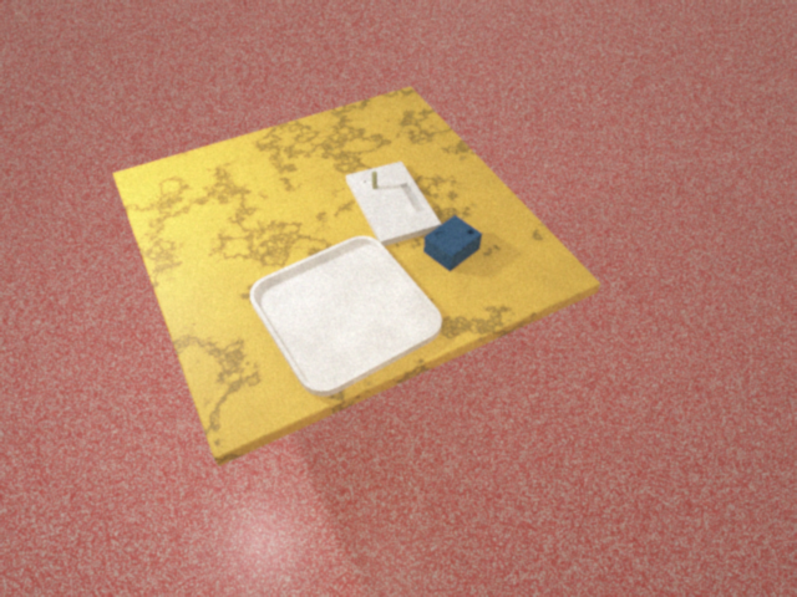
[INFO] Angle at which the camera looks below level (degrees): 52
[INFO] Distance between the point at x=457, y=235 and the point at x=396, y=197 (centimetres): 17
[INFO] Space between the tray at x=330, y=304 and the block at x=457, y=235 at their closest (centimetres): 6
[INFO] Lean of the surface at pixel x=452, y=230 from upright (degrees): 89
